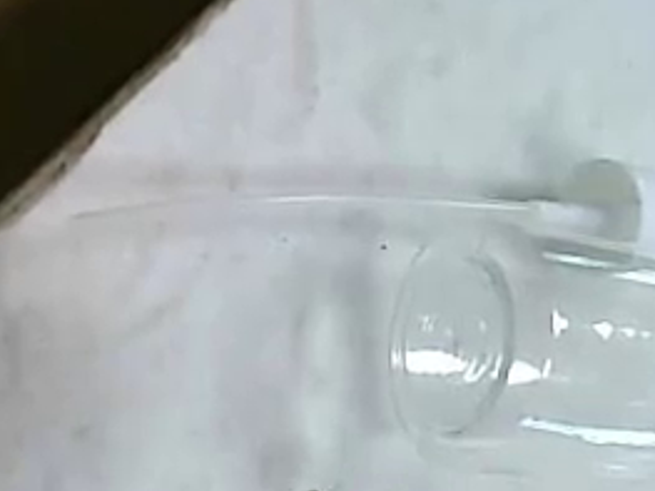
How far back is the surface at (601, 33) relative to the surface at (459, 315), as seen by the camera, in metres?
0.047
How much farther than the surface at (280, 325) is the surface at (576, 233) from the camera, in metres?
0.029
Let me know the depth of the surface at (559, 335). [metres]
0.219
Find the distance between the surface at (596, 208) and the camera. [metres]
0.217
